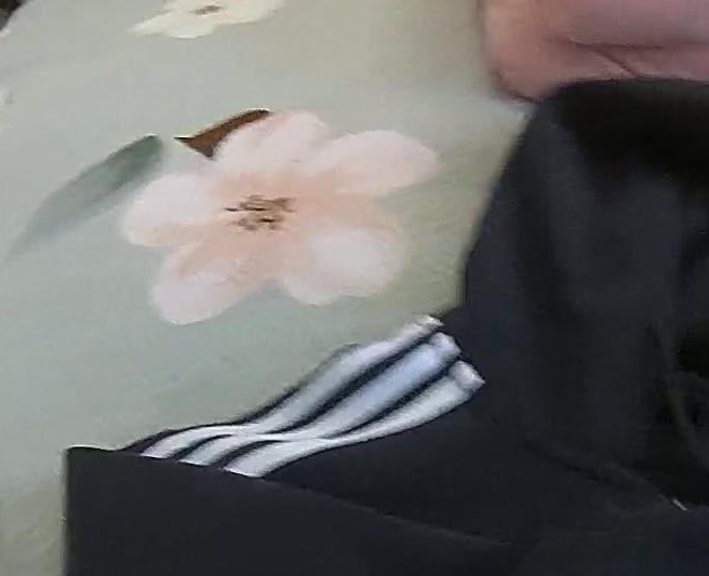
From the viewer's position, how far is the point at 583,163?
0.472 metres

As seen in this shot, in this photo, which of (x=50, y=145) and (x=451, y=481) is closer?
(x=451, y=481)

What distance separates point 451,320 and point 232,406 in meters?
0.119

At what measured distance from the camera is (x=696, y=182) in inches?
17.90

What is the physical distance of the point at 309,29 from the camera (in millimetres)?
747

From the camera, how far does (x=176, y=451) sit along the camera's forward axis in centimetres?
36.2

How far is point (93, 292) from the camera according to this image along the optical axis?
504mm

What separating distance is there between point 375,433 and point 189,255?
8.38 inches

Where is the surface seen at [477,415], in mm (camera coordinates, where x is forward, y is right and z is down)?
(360, 54, 57)

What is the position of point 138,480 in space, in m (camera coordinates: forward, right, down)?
(0.338, -0.094, 0.077)

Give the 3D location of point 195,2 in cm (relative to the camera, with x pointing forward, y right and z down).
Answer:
(83.6, -18.0, -30.9)

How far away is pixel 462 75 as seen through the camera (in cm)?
65.0

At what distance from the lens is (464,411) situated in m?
0.362

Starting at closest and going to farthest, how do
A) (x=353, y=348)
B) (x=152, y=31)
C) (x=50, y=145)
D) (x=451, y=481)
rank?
(x=451, y=481)
(x=353, y=348)
(x=50, y=145)
(x=152, y=31)

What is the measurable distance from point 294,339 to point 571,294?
0.149m

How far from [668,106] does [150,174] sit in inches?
14.09

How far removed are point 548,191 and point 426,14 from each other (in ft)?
1.174

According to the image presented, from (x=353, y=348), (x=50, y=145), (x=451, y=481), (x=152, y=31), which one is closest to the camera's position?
(x=451, y=481)

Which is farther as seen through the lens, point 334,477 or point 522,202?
point 522,202

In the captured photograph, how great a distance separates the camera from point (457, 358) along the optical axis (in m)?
0.384

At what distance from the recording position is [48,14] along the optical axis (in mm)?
903

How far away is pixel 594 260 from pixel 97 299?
0.967 feet

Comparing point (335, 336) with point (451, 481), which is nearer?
point (451, 481)
